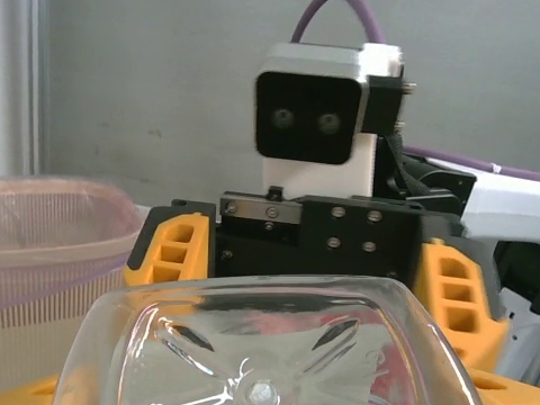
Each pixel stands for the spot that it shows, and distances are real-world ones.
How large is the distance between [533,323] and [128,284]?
1.431ft

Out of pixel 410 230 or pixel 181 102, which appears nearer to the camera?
pixel 410 230

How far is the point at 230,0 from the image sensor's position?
77.4cm

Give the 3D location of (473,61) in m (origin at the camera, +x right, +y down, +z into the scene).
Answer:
(0.333, -0.231, 0.744)

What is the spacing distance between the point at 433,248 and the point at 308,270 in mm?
60

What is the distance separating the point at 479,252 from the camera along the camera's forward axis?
17.6 centimetres

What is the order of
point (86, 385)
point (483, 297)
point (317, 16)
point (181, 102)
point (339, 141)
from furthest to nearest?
point (181, 102) → point (317, 16) → point (339, 141) → point (483, 297) → point (86, 385)

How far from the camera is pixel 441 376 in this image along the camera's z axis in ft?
0.21

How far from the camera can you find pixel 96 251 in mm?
504

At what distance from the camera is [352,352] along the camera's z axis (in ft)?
0.23

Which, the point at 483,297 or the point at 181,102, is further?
the point at 181,102

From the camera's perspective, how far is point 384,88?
172mm

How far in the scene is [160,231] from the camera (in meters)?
0.17

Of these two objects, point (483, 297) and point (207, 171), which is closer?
point (483, 297)

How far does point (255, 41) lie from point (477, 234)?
565 mm

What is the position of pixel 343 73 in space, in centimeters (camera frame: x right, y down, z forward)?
(2.7, -4.7, 16.5)

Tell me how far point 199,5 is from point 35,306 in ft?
1.85

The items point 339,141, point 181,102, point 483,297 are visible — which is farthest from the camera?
point 181,102

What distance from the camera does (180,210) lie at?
0.19 meters

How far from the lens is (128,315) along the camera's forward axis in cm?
7.3

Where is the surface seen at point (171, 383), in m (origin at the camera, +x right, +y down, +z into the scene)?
(-0.015, 0.027, 0.063)

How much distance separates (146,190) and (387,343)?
869mm

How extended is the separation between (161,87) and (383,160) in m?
0.64
